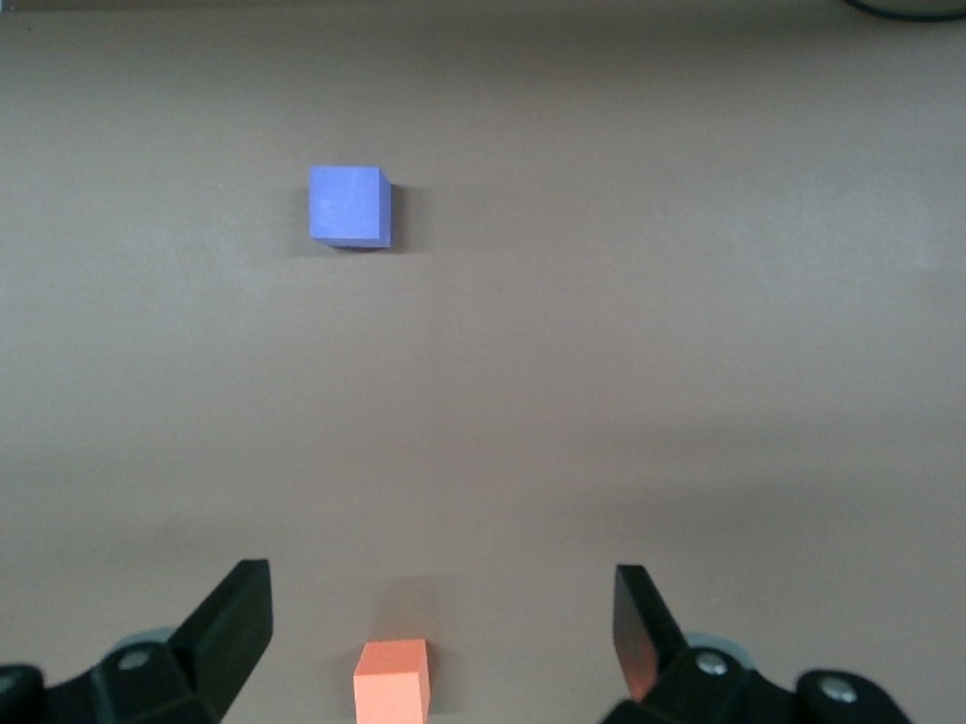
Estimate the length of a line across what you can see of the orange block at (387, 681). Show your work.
Actual size ≈ 6.8 cm
Opposite edges: (353, 681), (427, 681)
Size in pixels = 427 - 353 = 74 px
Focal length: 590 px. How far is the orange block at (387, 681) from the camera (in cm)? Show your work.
Depth = focal length · actual size / size in pixels = 590 · 6.8 / 74 = 54.2 cm
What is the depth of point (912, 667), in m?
0.588
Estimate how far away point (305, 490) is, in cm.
56.9
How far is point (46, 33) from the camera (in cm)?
53.2
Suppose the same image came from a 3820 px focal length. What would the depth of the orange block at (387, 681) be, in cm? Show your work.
Depth = focal length · actual size / size in pixels = 3820 · 6.8 / 74 = 351.0 cm
